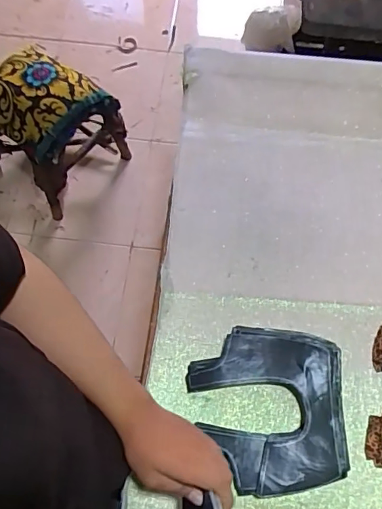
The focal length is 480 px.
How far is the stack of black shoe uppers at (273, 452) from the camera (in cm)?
56.8
